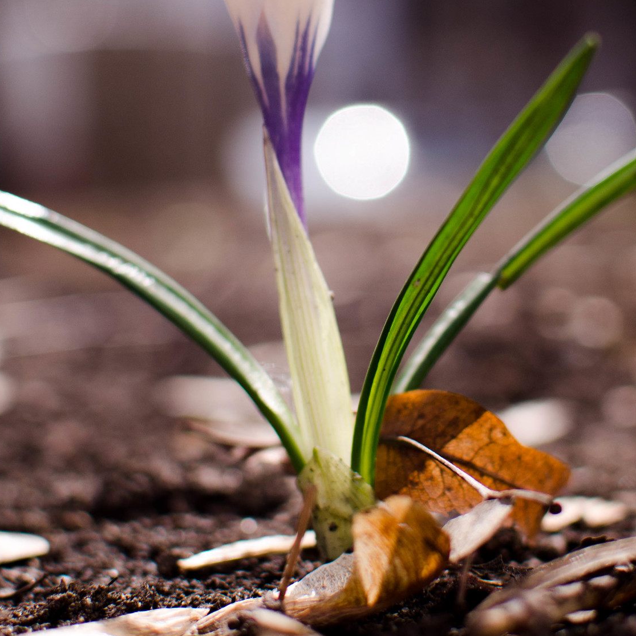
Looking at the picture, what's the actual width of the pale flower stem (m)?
0.007 meters
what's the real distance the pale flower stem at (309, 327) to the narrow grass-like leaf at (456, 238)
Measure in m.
0.021 meters
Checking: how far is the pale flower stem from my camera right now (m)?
0.146 meters
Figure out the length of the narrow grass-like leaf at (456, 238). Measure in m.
0.060 meters
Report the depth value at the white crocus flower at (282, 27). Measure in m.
0.142 meters
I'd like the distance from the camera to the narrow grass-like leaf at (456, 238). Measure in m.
0.144 meters
